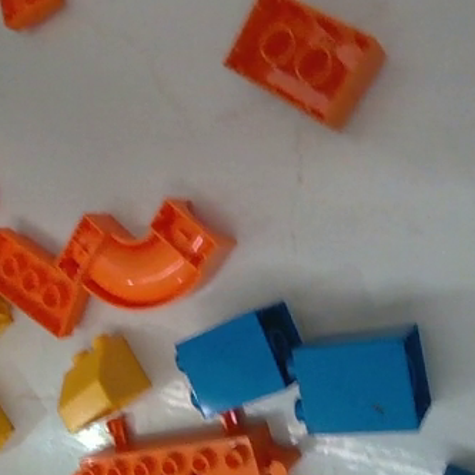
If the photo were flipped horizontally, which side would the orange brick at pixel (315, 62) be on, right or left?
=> left
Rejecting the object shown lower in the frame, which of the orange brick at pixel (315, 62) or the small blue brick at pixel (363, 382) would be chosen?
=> the orange brick
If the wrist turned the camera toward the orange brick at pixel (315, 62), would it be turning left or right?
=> right
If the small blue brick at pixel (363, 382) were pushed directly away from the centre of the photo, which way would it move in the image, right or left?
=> right
